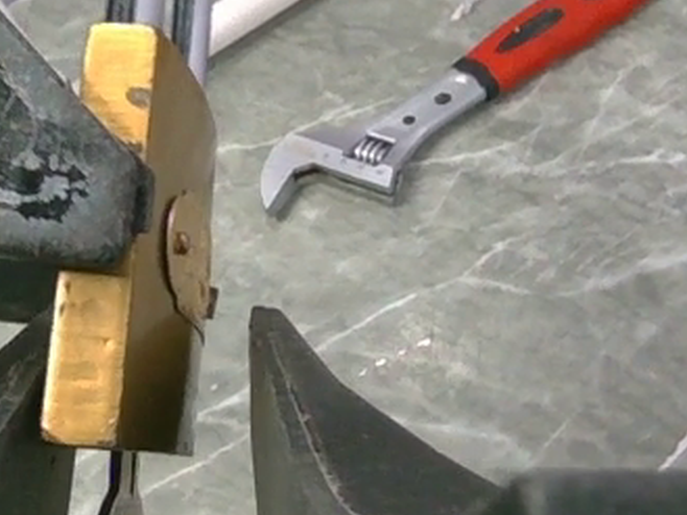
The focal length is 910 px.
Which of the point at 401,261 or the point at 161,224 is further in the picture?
the point at 401,261

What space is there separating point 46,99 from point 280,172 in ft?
1.178

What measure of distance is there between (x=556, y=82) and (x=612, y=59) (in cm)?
3.0

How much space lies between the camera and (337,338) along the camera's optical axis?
41.3cm

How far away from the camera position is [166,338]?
0.112m

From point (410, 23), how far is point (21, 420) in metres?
0.454

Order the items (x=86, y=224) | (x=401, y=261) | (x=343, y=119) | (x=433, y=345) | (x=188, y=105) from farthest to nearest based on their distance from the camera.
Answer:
(x=343, y=119)
(x=401, y=261)
(x=433, y=345)
(x=188, y=105)
(x=86, y=224)

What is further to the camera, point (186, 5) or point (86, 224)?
point (186, 5)

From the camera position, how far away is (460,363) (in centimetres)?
39.6

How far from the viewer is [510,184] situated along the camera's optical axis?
0.442 metres

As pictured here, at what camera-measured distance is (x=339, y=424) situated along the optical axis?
0.095 m

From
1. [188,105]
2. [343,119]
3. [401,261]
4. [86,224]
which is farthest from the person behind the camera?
[343,119]

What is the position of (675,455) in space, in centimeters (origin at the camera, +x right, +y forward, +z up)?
(12.0, 36.0, -7.3)

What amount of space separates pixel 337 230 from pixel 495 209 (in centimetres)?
7.4

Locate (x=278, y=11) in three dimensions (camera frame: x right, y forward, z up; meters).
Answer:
(-0.039, 0.534, 0.147)

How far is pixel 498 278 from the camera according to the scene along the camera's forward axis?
0.415 meters

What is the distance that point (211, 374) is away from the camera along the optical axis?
1.355 feet

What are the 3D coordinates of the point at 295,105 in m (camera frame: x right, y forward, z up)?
(-0.028, 0.498, 0.084)

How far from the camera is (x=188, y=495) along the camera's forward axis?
0.382 meters

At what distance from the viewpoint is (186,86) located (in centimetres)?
11.4

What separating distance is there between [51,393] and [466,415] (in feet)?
0.985

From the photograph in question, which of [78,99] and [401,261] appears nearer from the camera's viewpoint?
[78,99]

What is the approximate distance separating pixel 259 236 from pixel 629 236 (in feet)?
0.550
